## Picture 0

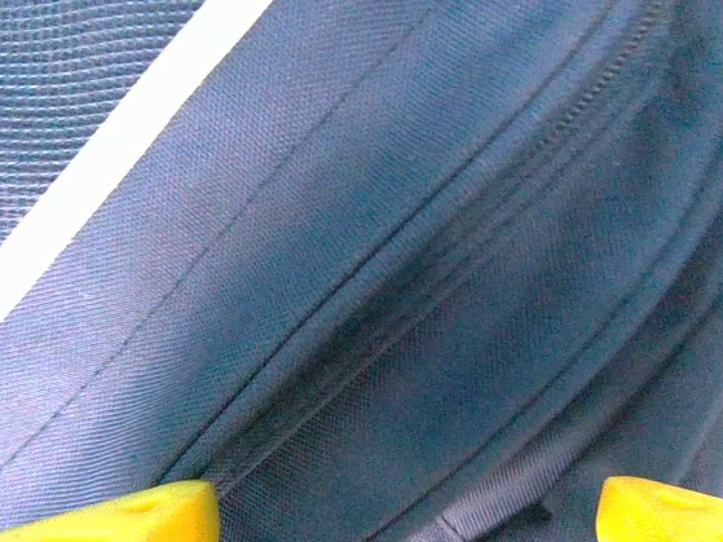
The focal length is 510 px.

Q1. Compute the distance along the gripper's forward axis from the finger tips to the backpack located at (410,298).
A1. 2.3 cm

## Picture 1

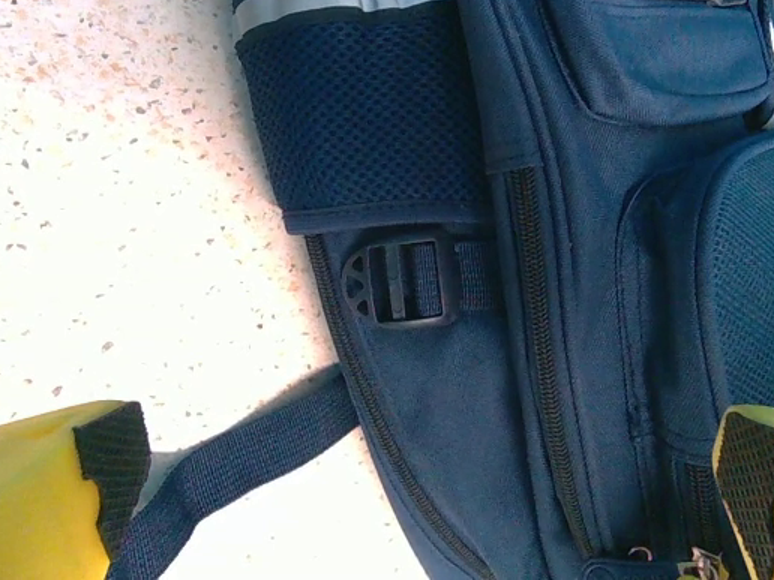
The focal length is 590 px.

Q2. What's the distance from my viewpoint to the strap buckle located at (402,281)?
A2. 20.3 cm

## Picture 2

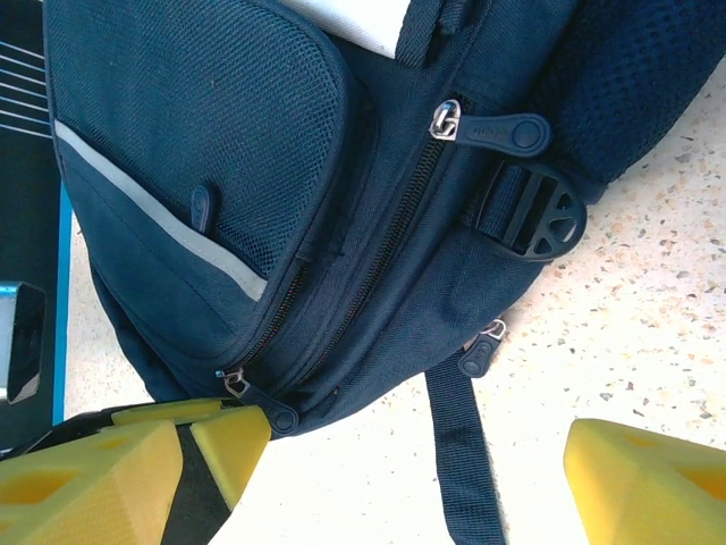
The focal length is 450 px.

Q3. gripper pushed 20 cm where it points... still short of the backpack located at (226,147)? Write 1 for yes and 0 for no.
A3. 0

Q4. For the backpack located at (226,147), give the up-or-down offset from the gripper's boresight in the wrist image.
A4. Up: 4.0 cm

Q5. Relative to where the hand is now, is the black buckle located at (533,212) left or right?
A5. Right

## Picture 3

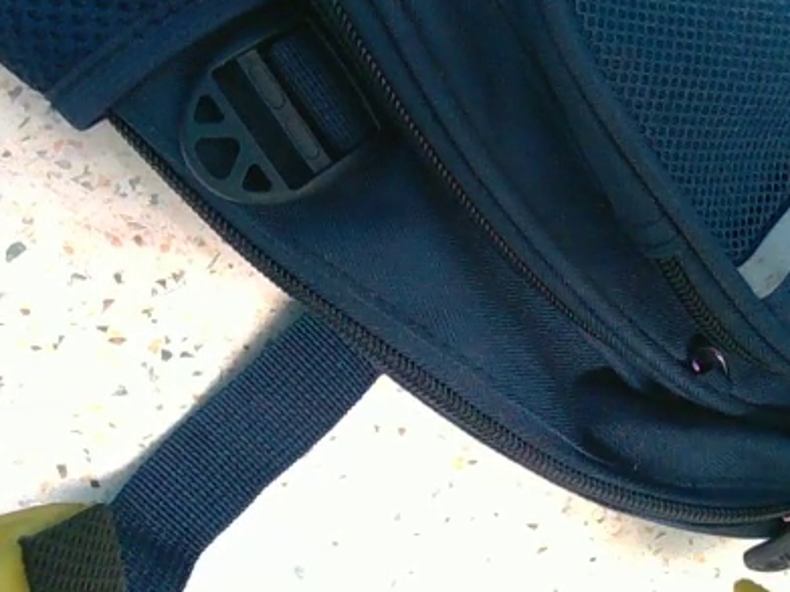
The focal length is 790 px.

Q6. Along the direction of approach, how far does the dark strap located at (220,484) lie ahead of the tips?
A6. 6.6 cm

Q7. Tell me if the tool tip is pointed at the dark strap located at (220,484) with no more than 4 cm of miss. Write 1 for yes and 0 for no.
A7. 0

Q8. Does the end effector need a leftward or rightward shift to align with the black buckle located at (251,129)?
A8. Left

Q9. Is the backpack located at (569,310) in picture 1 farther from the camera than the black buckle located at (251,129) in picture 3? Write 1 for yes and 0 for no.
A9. 1

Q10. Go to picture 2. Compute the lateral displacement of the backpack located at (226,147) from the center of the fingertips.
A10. Left: 5.8 cm

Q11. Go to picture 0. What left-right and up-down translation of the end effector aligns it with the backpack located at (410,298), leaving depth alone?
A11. Right: 0.1 cm; up: 3.1 cm

